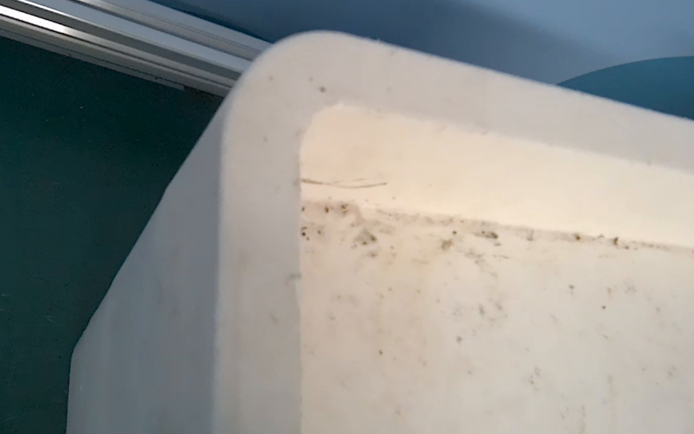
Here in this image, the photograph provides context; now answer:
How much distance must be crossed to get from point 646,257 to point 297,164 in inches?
5.75

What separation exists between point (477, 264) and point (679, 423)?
75 mm

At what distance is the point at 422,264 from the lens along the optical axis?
156 millimetres

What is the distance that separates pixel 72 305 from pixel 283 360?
26.7cm

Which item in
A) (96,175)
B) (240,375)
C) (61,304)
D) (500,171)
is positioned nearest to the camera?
(240,375)

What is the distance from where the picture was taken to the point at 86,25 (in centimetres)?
29.7

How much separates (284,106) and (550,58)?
1.256ft

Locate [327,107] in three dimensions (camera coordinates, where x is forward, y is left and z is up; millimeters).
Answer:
(105, 5, 21)

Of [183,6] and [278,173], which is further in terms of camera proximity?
[183,6]

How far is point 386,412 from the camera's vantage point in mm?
140

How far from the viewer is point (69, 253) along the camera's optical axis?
1.001ft

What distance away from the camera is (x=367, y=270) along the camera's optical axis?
0.484 feet

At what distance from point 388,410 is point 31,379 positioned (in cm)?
23.9

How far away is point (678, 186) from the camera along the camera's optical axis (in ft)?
0.518

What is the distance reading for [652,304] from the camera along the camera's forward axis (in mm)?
193

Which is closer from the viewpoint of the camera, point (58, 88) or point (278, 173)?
point (278, 173)

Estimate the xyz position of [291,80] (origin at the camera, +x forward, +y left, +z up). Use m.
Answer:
(0.102, 0.012, 0.025)

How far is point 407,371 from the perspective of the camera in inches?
5.73

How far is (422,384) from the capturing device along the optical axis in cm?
14.6

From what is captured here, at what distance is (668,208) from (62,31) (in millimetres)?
315

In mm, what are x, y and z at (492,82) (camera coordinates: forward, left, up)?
(126, -31, 29)

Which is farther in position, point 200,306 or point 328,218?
point 328,218

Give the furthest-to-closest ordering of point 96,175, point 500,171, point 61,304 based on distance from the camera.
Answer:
point 96,175, point 61,304, point 500,171
